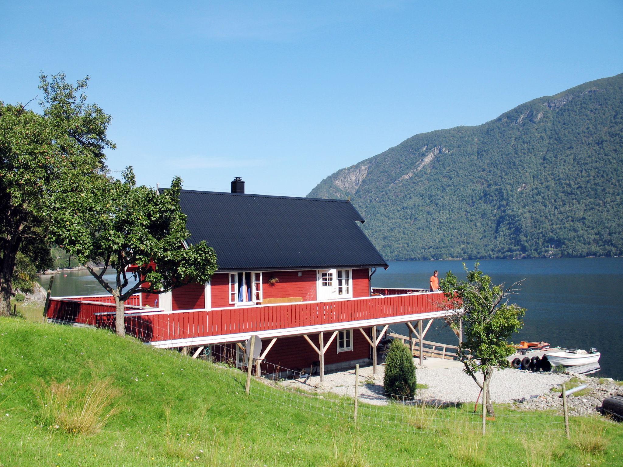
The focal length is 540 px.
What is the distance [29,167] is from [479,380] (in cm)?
2070

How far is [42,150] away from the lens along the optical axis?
20016mm

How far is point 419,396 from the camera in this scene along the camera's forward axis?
21.7 meters

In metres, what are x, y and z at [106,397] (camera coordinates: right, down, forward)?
(-4.30, 3.43, 11.36)

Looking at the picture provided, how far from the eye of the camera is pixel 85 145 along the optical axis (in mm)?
28766

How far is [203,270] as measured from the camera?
17.3 m

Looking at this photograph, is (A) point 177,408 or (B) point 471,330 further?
(B) point 471,330

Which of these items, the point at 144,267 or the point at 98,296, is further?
the point at 98,296

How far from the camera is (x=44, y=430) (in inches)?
373

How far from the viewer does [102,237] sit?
15.7 meters

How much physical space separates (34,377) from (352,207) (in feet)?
72.0

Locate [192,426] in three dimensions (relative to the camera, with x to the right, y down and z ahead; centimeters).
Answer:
(-246, 400, 1123)

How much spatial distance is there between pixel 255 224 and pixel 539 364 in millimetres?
18930

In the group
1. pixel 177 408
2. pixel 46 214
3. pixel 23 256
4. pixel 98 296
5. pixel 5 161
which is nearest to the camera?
pixel 177 408

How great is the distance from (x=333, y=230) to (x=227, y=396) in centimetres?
1546

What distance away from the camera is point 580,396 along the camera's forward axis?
22.6 meters

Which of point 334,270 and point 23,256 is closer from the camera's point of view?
point 334,270

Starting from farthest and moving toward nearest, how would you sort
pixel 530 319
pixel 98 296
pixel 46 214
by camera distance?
pixel 530 319, pixel 98 296, pixel 46 214

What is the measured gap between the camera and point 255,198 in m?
28.0

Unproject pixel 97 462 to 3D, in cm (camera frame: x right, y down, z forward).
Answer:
(-317, 340, 802)

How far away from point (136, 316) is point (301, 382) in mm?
8171

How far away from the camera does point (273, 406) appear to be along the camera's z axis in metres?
14.0

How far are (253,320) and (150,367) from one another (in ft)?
23.8
